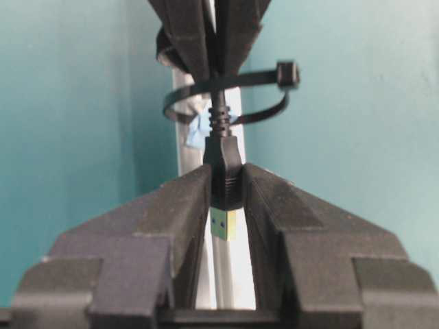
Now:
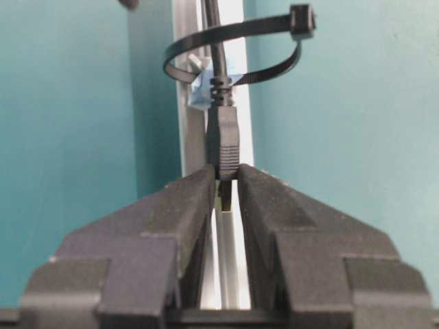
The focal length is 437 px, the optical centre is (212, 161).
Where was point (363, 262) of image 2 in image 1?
on the gripper
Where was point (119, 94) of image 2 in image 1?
[122, 132]
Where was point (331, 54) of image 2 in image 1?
[322, 96]
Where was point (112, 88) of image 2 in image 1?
[116, 126]
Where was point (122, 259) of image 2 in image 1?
on the gripper
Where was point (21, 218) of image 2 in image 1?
[26, 249]
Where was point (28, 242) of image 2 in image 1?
hidden
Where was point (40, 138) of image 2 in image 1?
[46, 173]
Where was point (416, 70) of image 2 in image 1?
[401, 111]
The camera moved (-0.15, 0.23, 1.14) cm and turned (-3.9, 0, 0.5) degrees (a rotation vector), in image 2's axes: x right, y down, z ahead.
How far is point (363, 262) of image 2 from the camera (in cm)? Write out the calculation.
Same point in image 1: it moves with the camera, so can't triangulate
Depth ≈ 7.2 cm
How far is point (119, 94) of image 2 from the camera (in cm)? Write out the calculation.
Same point in image 1: (122, 132)
Lens distortion: small
With the camera's turn undone = (122, 132) rotated by (3.9, 0, -0.5) degrees = (121, 103)
Shift in y = 103 − 94 = 9 px, too small to triangulate
Depth ≈ 20.4 cm
